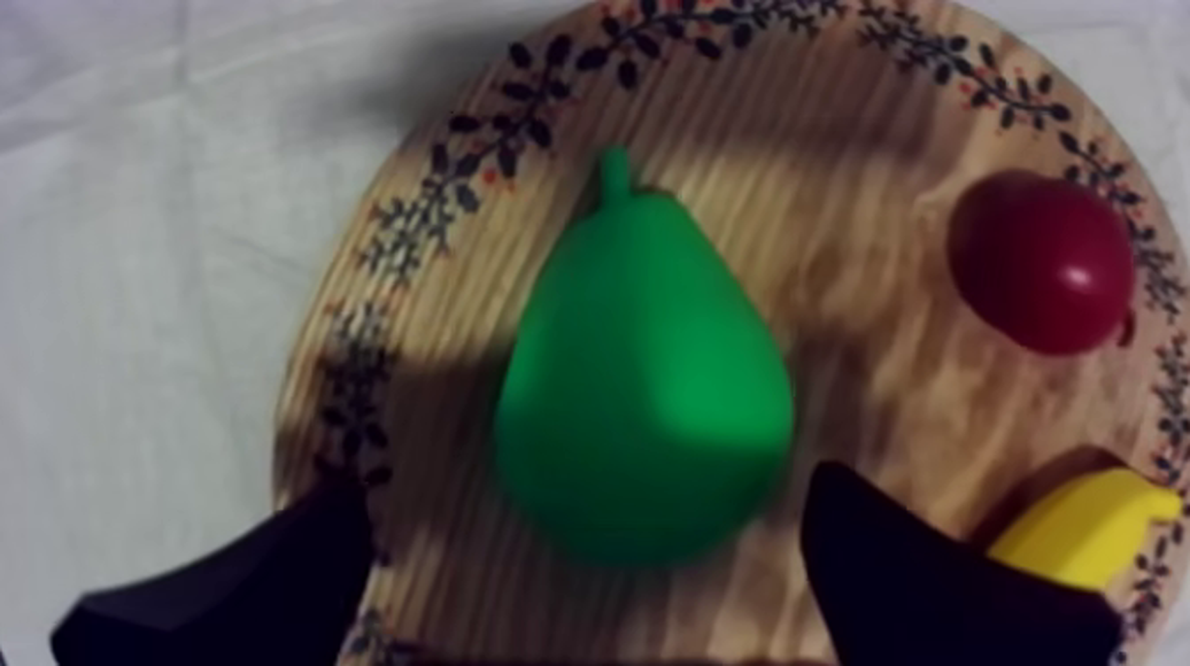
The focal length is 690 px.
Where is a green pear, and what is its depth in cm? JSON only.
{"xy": [641, 390], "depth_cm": 11.8}
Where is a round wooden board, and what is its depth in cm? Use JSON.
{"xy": [797, 176], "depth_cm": 16.9}
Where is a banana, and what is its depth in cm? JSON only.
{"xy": [1082, 526], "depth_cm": 15.3}
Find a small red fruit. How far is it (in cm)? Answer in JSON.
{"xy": [1043, 263], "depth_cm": 14.1}
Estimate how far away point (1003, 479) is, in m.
0.179
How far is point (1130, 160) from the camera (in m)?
0.170
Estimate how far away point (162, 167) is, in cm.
16.2
